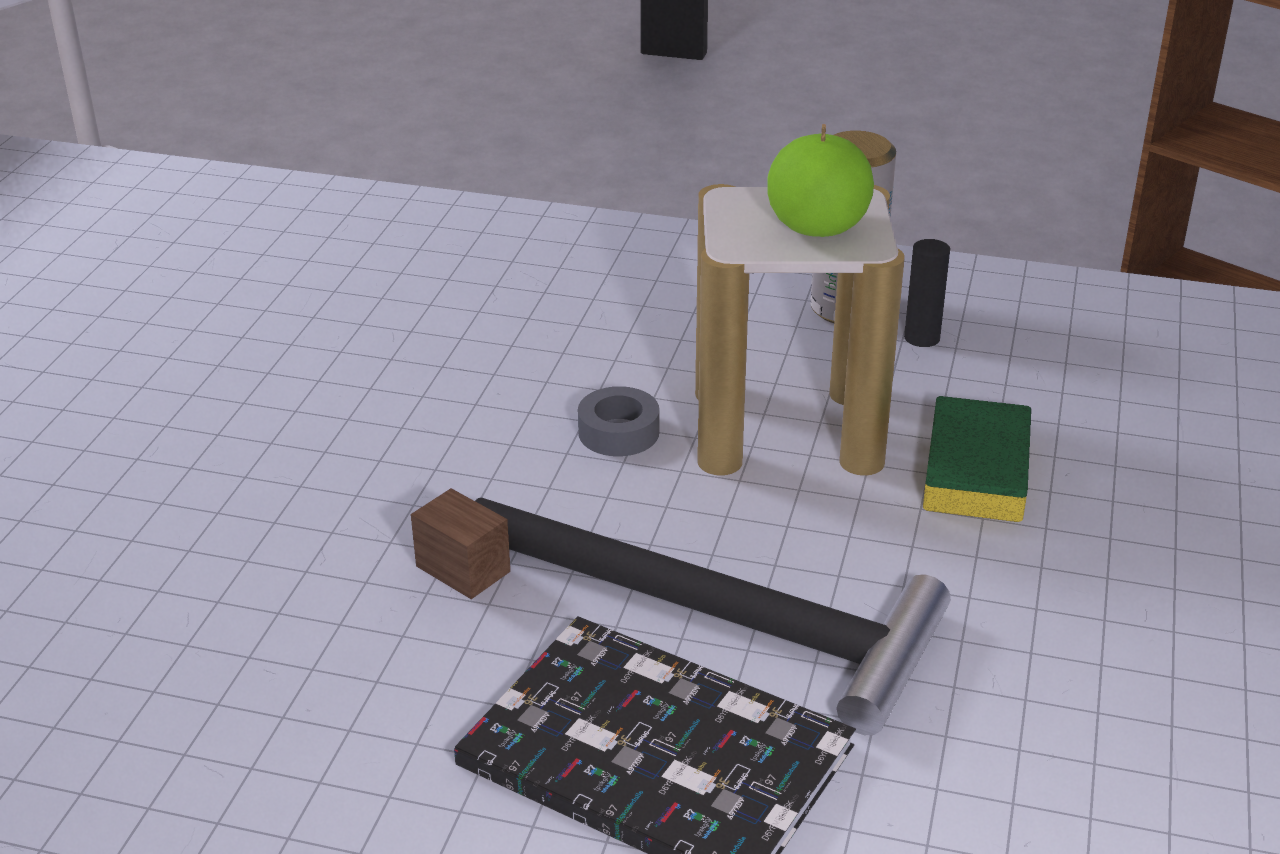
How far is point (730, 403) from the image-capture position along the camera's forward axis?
1.065m

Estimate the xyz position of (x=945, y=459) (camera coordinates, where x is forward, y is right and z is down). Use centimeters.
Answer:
(106.5, 19.1, 2.0)

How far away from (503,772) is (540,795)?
0.023 m

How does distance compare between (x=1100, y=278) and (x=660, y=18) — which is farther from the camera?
(x=660, y=18)

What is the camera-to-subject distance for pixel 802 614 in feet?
3.116

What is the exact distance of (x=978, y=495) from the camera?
3.437 ft

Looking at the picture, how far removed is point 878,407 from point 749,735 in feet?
0.865

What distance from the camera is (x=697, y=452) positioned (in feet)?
3.664

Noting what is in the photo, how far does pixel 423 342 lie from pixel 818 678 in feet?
1.419

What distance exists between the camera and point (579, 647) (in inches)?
37.23

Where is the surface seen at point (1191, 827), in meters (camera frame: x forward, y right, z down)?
(0.854, 0.276, 0.201)

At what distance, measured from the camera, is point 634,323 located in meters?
1.248

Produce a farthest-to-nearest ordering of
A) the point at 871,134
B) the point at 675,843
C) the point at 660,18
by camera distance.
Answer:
the point at 660,18 > the point at 871,134 > the point at 675,843

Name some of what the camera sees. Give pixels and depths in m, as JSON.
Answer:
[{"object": "book", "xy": [655, 747], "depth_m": 0.883}, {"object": "sponge", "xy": [978, 459], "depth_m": 1.065}]

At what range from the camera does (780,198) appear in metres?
1.011

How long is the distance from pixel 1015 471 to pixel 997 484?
1.9cm

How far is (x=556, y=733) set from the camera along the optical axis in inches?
35.11
